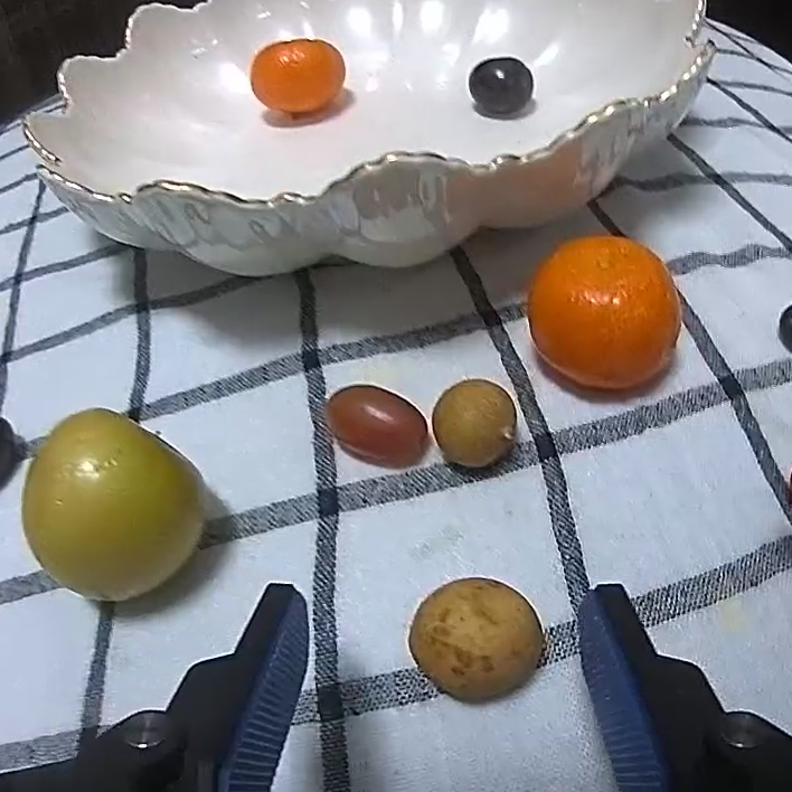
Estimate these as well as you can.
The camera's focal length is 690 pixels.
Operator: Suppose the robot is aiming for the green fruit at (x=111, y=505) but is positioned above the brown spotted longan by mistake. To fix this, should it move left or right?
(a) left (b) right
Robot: a
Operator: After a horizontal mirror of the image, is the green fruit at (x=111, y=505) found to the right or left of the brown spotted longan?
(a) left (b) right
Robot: b
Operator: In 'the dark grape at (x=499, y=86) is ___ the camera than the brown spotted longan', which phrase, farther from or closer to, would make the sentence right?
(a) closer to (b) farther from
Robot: b
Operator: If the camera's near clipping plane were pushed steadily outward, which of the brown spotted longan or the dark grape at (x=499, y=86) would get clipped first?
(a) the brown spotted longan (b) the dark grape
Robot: a
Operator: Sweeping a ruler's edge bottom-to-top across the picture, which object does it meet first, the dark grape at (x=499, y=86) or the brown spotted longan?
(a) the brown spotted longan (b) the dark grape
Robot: a
